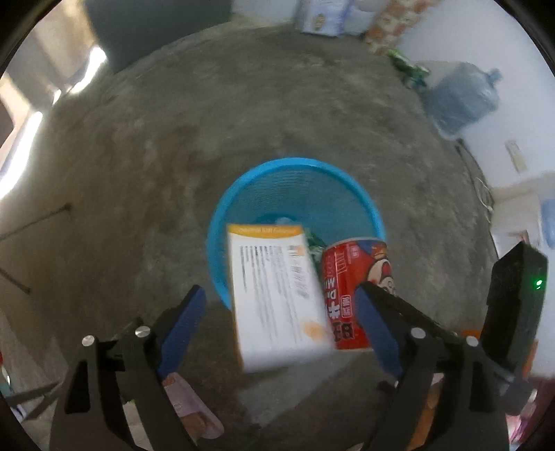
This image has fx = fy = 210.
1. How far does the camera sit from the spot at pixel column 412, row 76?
22.8 inches
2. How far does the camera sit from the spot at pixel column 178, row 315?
3.8 inches
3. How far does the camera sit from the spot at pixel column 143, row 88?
16.7 inches
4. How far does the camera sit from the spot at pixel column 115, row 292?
14.5 inches
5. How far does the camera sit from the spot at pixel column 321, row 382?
17.2 inches
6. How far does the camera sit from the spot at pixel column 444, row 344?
2.3 inches
